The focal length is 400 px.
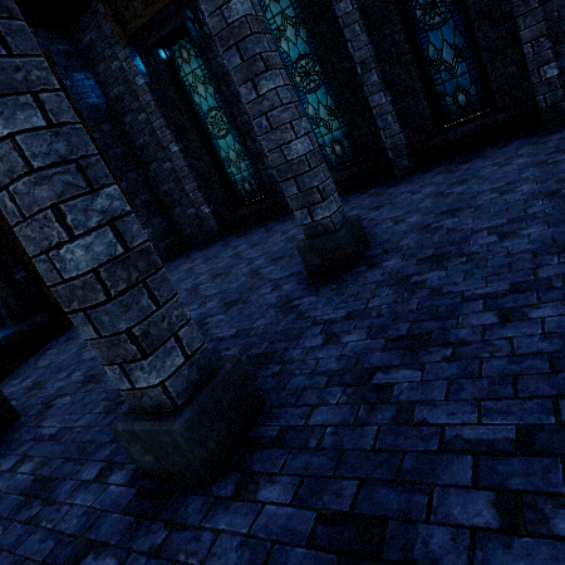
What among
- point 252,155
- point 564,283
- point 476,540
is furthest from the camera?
point 252,155

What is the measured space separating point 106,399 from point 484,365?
4.04m

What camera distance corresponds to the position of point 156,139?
1160 cm

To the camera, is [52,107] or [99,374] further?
[99,374]

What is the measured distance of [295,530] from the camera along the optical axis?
7.01 feet

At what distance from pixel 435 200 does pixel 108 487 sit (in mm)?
5523

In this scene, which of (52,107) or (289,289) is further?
(289,289)

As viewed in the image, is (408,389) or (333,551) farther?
(408,389)

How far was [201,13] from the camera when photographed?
937 centimetres

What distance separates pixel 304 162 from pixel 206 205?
301 inches

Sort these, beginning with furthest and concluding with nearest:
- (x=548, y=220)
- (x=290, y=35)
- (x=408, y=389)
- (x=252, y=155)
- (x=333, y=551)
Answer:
(x=252, y=155)
(x=290, y=35)
(x=548, y=220)
(x=408, y=389)
(x=333, y=551)

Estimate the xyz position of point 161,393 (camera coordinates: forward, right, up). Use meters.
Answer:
(2.65, -0.75, -0.68)

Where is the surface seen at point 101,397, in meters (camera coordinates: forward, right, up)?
(4.93, -2.08, -1.30)

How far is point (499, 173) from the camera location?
5.94 metres

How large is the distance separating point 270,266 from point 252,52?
342 cm

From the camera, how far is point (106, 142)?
11507 mm

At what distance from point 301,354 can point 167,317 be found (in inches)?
55.9

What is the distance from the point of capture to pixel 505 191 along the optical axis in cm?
513

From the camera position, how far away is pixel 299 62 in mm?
9127

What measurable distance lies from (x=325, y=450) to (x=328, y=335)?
1372 mm

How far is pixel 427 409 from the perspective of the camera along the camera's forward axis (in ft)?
7.95

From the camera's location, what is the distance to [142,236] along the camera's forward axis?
2657 millimetres

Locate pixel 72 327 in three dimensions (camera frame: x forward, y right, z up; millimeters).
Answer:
(9578, -4760, -960)
